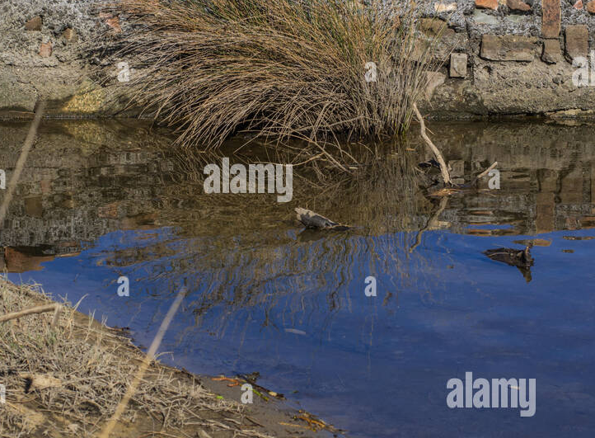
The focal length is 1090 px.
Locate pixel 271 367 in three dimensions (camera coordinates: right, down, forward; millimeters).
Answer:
(-96, 545, 4020)

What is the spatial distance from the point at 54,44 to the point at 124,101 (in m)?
0.59

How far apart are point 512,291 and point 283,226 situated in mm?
1257

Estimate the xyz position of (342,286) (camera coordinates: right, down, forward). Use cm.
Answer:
(19, 29, 472)

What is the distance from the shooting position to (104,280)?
4.78 metres

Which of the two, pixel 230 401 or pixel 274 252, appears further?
pixel 274 252

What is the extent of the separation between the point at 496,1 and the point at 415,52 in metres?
0.70

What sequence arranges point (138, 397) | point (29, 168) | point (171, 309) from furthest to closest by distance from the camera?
point (29, 168)
point (171, 309)
point (138, 397)

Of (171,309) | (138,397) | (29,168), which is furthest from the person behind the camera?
(29,168)

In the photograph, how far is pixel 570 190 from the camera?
6086 mm

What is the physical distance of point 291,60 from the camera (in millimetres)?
6716

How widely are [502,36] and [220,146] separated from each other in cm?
200

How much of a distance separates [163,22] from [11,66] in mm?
1072

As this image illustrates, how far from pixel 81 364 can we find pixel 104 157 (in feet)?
10.0

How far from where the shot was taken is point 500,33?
7.22m

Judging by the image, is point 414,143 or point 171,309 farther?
point 414,143

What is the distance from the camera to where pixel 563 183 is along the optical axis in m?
6.21

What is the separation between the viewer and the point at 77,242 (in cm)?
526

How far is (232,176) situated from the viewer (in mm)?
6263

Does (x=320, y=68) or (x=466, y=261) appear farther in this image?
(x=320, y=68)

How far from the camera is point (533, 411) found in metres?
3.73

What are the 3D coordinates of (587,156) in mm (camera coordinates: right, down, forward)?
(1744, -378, 6683)

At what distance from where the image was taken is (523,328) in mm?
4354
